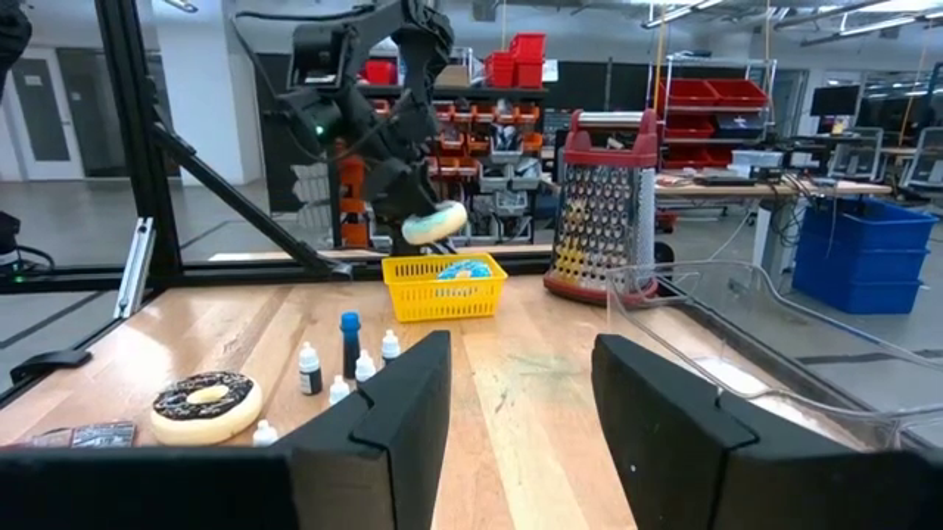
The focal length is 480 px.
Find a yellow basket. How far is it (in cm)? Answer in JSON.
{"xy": [430, 299], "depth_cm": 59.8}
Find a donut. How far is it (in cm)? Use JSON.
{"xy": [208, 405], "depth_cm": 37.4}
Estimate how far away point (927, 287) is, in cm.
310.6
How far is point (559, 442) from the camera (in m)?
0.379
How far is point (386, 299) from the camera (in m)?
0.674
